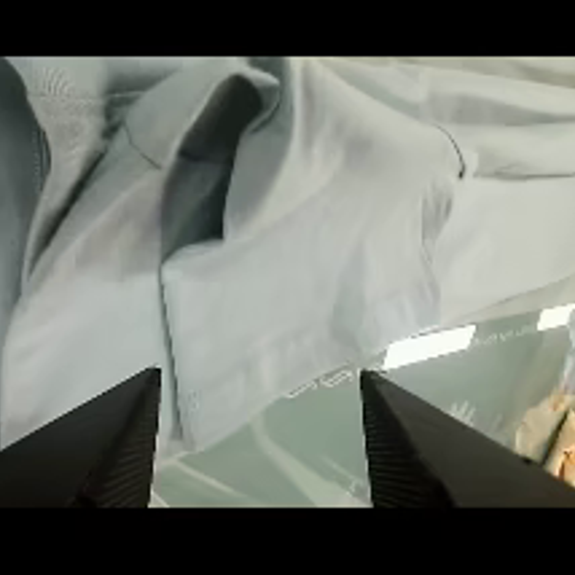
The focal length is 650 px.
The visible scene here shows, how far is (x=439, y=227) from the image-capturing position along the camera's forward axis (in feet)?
1.26

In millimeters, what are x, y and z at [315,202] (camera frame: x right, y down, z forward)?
(13, -38, 294)

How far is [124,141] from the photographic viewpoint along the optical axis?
209 mm

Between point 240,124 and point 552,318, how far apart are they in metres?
0.47

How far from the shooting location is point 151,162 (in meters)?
0.22

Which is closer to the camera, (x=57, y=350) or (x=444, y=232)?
(x=57, y=350)

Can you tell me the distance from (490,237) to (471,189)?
0.06m

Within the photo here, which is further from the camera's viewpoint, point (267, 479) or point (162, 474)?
point (267, 479)

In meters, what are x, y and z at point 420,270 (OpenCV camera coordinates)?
(0.078, -0.010, 0.383)

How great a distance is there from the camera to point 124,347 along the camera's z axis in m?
0.24

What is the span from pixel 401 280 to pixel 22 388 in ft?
0.74

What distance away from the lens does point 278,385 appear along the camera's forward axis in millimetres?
319

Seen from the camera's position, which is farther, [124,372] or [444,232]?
[444,232]

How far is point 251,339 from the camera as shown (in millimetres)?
296

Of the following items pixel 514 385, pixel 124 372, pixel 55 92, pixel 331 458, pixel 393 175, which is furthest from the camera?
pixel 514 385

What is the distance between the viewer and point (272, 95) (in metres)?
0.23

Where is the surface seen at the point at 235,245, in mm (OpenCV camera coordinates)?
(-22, -17, 265)

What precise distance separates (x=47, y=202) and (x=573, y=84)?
15.46 inches

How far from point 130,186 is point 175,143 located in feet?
0.07

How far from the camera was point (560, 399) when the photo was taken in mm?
750

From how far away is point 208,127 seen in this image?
229 mm

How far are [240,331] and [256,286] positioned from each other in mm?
22

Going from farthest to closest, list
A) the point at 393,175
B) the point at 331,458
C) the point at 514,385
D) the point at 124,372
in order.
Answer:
the point at 514,385
the point at 331,458
the point at 393,175
the point at 124,372
